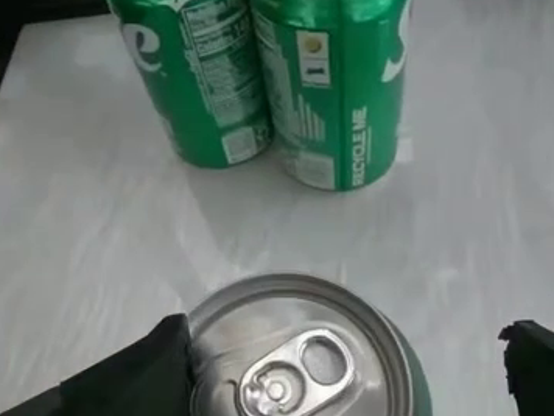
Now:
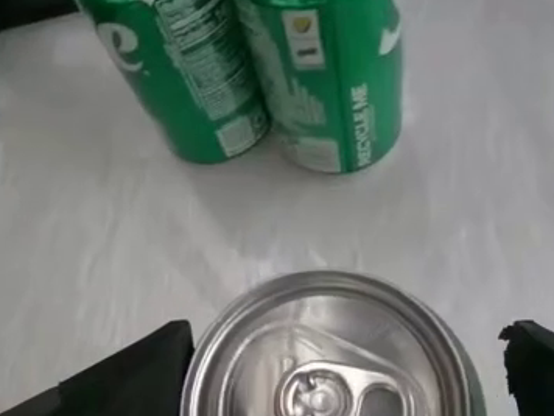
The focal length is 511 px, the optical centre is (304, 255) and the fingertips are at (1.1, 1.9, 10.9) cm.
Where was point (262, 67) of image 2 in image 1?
[271, 82]
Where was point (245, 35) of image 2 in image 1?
[259, 49]
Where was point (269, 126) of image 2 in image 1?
[272, 140]
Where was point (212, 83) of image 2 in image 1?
[223, 91]
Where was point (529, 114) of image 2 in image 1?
[516, 158]
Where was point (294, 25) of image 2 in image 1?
[306, 45]
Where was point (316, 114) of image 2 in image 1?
[317, 131]
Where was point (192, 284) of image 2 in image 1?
[176, 281]
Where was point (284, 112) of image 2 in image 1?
[287, 126]
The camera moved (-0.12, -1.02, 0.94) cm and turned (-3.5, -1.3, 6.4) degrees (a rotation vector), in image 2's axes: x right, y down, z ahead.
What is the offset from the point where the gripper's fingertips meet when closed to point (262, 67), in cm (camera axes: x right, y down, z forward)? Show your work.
Match in image 1: (271, 82)
Lens distortion: small
With the camera's turn undone = (271, 82) rotated by (3.5, 1.3, -6.4) degrees = (261, 51)
Parallax in y = 51 − 67 = -16 px
Pixels from centre = 51 − 255 = -204 px
Depth = (focal length × move down − pixels from centre × move ahead) / parallax = (511 × (-1.02) − (-204) × 0.94) / (-16) = (-521.22 − (-191.76)) / (-16) = -329.46 / (-16) = 20.6 cm
Right of the camera = (x − centre x) × depth / focal length = (262 − 304) × 20.6 / 511 = -1.7 cm
Down from the camera = (y − centre y) × depth / focal length = (67 − 255) × 20.6 / 511 = -7.6 cm
Offset = (right, down, depth) − fingertips = (-1.7, -7.6, 20.6) − (1.1, 1.9, 10.9) = (-2.8, -9.5, 9.7) cm
Would closing now pinch that exact spot? no
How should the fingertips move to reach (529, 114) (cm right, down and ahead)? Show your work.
Match in image 1: (516, 158)
Lens distortion: small
With the camera's turn undone = (516, 158) rotated by (3.5, 1.3, -6.4) degrees = (519, 100)
Parallax in y = 100 − 114 = -14 px
Pixels from centre = 100 − 255 = -155 px
Depth = (focal length × move down − pixels from centre × move ahead) / parallax = (511 × (-1.02) − (-155) × 0.94) / (-14) = (-521.22 − (-145.7)) / (-14) = -375.52 / (-14) = 26.8 cm
Right of the camera = (x − centre x) × depth / focal length = (529 − 304) × 26.8 / 511 = 11.8 cm
Down from the camera = (y − centre y) × depth / focal length = (114 − 255) × 26.8 / 511 = -7.4 cm
Offset = (right, down, depth) − fingertips = (11.8, -7.4, 26.8) − (1.1, 1.9, 10.9) = (10.7, -9.3, 15.9) cm
Would closing now pinch that exact spot? no
